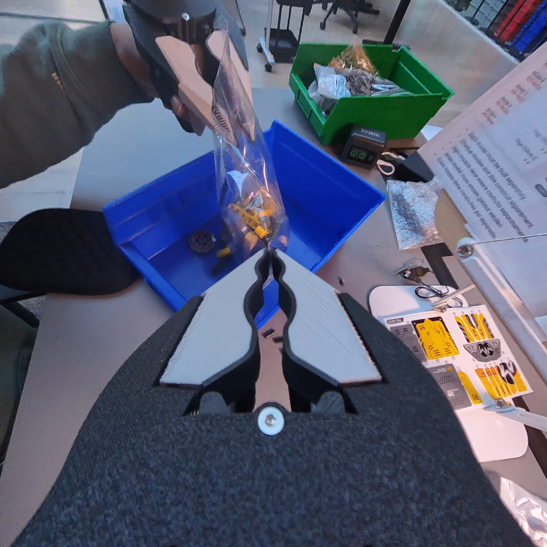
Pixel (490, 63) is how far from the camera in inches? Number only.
111.7
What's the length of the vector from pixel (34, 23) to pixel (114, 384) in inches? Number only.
131.9
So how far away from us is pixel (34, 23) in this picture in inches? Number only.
73.9
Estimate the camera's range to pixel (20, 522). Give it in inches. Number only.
8.1
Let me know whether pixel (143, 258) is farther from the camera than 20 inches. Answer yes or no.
no
